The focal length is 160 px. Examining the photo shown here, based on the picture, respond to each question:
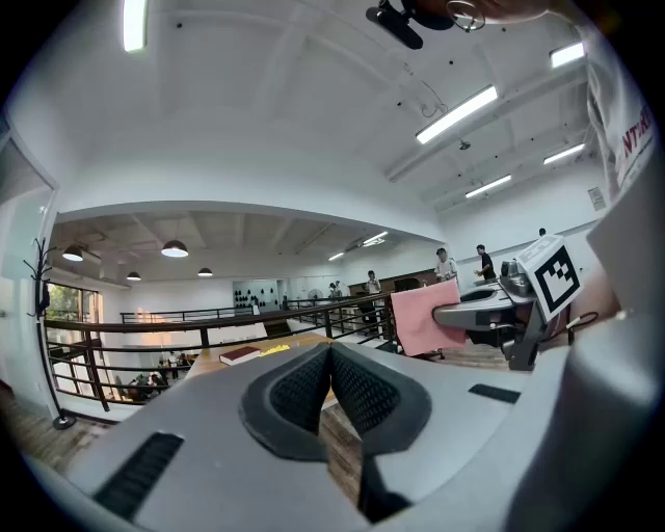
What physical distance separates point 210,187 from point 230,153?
1.986 feet

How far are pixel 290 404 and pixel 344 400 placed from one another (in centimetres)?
4.1

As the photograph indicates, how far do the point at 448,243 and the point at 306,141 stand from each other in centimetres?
492.8

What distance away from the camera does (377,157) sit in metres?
2.767

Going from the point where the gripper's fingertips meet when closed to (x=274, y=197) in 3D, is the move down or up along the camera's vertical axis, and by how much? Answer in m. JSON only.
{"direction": "up", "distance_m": 0.855}

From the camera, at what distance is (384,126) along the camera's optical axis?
205.0 centimetres

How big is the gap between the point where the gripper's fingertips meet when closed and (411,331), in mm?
161

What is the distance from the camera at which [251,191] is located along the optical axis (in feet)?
5.022

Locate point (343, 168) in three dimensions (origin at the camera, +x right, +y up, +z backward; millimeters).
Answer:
(244, 1734, -2477)

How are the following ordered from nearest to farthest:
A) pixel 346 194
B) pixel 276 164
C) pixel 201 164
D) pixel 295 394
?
pixel 295 394
pixel 201 164
pixel 276 164
pixel 346 194

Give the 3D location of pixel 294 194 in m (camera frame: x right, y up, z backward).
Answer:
(-0.430, 0.904, -1.815)

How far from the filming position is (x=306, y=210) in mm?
1840

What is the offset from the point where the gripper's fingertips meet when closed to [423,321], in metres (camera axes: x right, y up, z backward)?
(0.131, -0.026, -0.096)

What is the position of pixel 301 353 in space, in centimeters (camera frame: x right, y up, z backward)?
(-1.7, -5.3, -8.9)

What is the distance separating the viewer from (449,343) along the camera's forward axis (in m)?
0.184

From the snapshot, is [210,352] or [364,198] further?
[364,198]

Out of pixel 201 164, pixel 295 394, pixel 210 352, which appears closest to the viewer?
pixel 295 394

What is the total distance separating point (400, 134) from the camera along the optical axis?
2.205m

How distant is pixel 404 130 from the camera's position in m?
2.104

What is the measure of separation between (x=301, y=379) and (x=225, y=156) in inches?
90.92

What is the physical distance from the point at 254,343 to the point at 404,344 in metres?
1.334

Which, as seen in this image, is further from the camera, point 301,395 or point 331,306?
point 331,306

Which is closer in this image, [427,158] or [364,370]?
[364,370]

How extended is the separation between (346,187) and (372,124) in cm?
122.2

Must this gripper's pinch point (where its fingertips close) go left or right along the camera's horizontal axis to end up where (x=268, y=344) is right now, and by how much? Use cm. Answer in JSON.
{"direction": "left", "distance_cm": 49.9}

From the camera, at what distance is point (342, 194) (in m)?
2.275

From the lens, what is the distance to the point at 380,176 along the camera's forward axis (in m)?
3.083
